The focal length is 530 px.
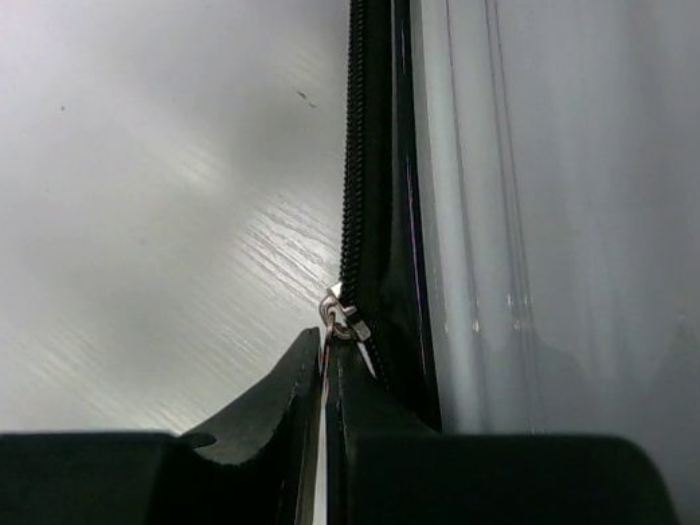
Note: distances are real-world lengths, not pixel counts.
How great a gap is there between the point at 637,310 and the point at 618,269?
0.059 ft

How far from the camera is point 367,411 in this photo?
87mm

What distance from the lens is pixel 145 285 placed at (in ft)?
0.81

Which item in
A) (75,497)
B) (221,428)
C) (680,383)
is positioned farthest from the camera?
(680,383)

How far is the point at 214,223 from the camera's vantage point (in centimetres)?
25.5

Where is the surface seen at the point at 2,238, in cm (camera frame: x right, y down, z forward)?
(-16.6, -1.2, 24.9)

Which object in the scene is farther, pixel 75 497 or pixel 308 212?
pixel 308 212

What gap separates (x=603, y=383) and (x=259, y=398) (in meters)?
0.17

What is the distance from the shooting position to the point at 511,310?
21.5 cm

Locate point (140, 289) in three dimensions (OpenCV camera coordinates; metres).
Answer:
(-0.099, 0.013, 0.248)

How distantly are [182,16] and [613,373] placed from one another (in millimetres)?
264

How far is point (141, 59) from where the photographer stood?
26.8cm

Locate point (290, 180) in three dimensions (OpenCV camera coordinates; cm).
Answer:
(-2.9, -4.0, 25.9)

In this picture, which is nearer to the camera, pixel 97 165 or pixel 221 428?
pixel 221 428

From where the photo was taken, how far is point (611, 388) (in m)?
0.21

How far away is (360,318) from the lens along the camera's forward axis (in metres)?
0.17

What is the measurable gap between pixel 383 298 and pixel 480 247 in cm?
6.2

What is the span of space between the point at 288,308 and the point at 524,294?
0.11 metres

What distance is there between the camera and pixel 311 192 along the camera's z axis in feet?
0.85

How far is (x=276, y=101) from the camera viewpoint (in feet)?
0.87

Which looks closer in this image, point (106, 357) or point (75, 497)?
point (75, 497)

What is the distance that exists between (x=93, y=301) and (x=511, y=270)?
189 mm

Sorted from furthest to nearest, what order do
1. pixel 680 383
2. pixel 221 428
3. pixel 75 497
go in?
pixel 680 383 > pixel 221 428 > pixel 75 497
